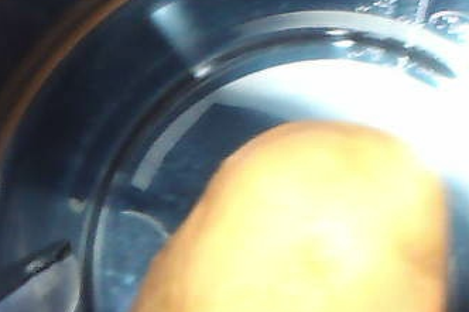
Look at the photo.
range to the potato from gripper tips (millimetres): 27
